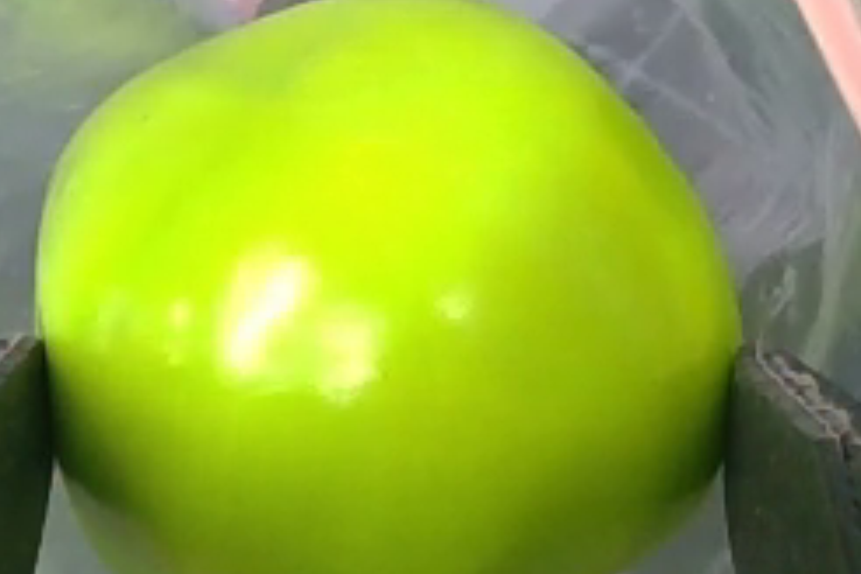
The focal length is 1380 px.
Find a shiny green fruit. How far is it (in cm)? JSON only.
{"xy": [386, 306], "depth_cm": 12.4}
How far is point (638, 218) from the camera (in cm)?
13.6
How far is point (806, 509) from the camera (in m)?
0.119
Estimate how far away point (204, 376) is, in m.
0.126
